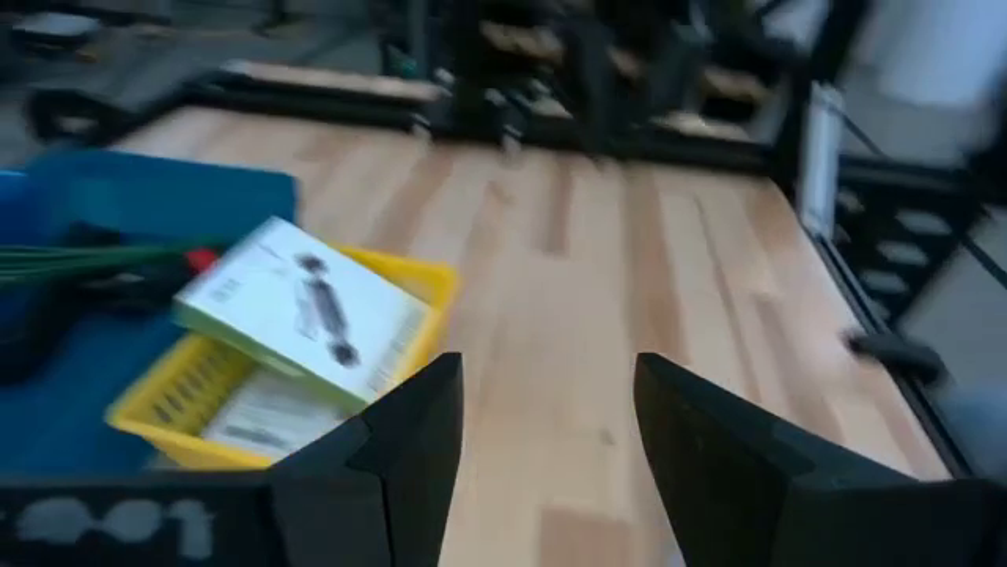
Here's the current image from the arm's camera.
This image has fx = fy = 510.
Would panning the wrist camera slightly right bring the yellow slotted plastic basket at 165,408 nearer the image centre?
No
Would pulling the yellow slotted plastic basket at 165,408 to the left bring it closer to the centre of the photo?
No
